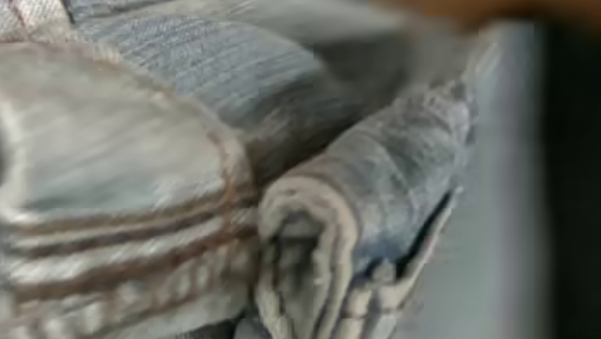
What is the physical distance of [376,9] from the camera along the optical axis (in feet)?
0.816

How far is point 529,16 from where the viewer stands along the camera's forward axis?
0.278 m

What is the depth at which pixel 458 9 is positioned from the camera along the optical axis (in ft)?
0.867

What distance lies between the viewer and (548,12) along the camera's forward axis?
28.1 cm
